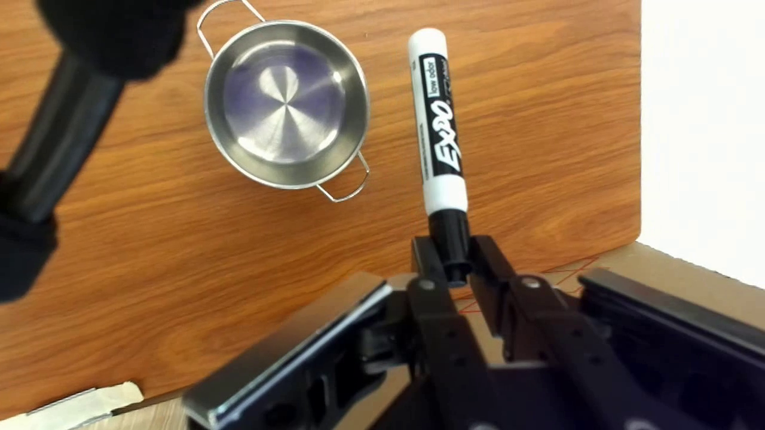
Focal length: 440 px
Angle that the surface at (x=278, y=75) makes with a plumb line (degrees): 63°
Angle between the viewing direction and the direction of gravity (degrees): 21°
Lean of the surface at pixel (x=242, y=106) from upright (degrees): 51°
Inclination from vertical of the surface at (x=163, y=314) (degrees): 90°
